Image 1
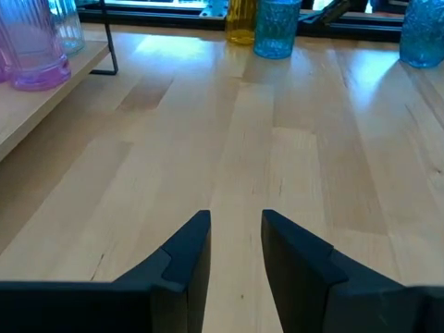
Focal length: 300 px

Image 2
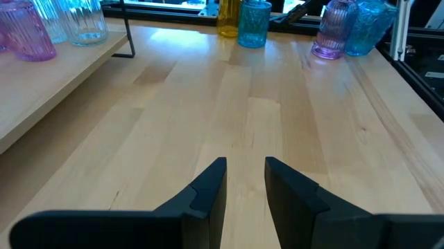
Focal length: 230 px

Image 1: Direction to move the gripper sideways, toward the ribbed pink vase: left.
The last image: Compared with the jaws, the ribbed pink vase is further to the right in the image.
